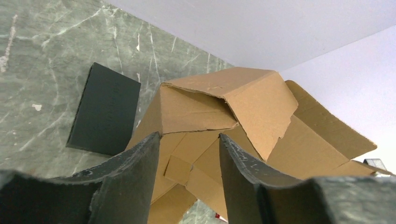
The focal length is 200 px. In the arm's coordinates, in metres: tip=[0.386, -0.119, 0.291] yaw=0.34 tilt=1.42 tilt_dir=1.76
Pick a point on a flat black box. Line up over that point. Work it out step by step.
Flat black box: at (105, 109)
Going straight down, the gripper lands at: (73, 176)
Error right in the picture ≈ 0.014 m
Error up in the picture ≈ 0.117 m
Picture right, in the arm's axes = (cos(yaw), sin(yaw)) = (cos(0.34), sin(0.34)) = (0.943, 0.333)
Picture up, in the arm's axes = (-sin(yaw), cos(yaw)) = (-0.333, 0.943)
Move = error right * picture right + error up * picture up = 0.014 * (0.943, 0.333) + 0.117 * (-0.333, 0.943) = (-0.026, 0.115) m
New position = tip + move = (0.386, -0.119) + (-0.026, 0.115) = (0.360, -0.004) m
Distance to move = sqrt((-0.026)^2 + 0.115^2) = 0.118 m
Lined up already (within 0.02 m)? 0.118 >= 0.02, so no
